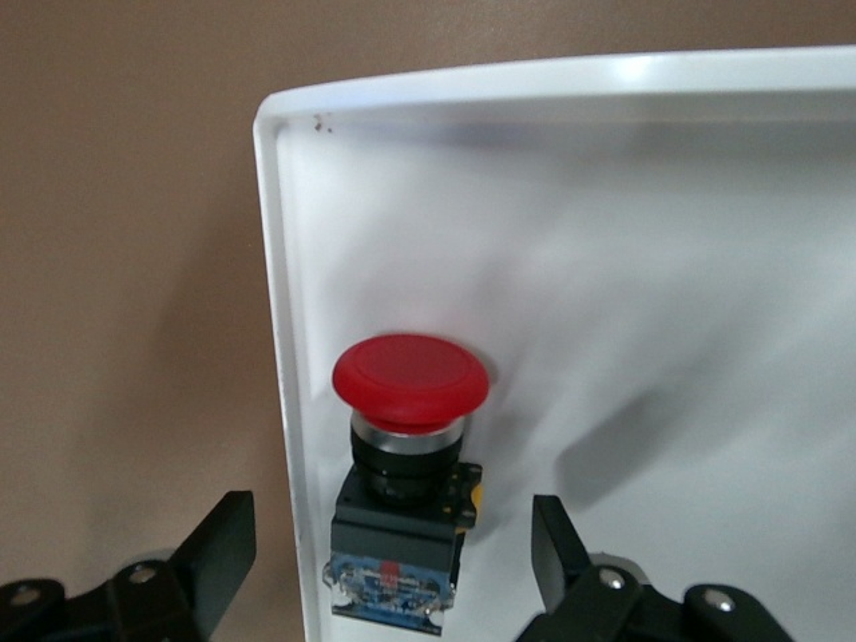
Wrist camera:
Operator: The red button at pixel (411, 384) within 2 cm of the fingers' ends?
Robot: no
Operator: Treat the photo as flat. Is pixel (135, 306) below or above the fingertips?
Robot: above
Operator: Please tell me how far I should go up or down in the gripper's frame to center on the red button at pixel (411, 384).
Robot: up by 3.9 cm
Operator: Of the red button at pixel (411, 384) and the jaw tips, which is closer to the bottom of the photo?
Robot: the jaw tips
